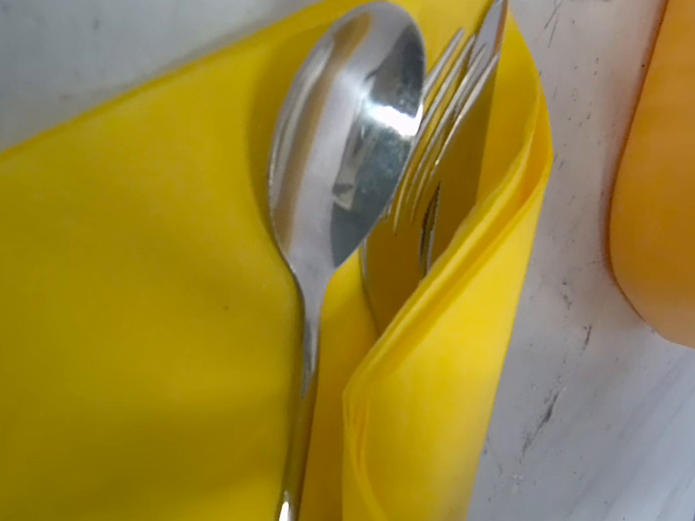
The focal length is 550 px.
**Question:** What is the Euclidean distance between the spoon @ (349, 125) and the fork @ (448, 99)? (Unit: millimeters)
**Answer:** 47 mm

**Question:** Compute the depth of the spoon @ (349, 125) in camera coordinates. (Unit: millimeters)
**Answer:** 98 mm

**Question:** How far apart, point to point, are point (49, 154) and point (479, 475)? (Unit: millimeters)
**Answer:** 160 mm

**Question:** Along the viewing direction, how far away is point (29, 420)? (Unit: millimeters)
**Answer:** 76 mm

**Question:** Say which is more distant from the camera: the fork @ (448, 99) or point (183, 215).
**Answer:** the fork @ (448, 99)

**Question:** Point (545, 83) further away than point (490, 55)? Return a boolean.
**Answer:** true

